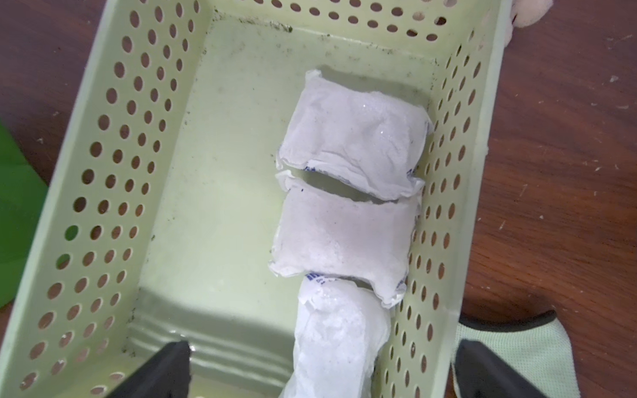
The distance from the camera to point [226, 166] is 22.8 centimeters.
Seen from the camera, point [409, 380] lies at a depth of 16.2 centimeters.
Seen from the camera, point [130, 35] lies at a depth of 16.4 centimeters.
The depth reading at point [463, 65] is 18.8 centimeters.
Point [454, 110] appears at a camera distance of 18.5 centimeters.
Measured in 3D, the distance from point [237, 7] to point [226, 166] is 11.8 centimeters.
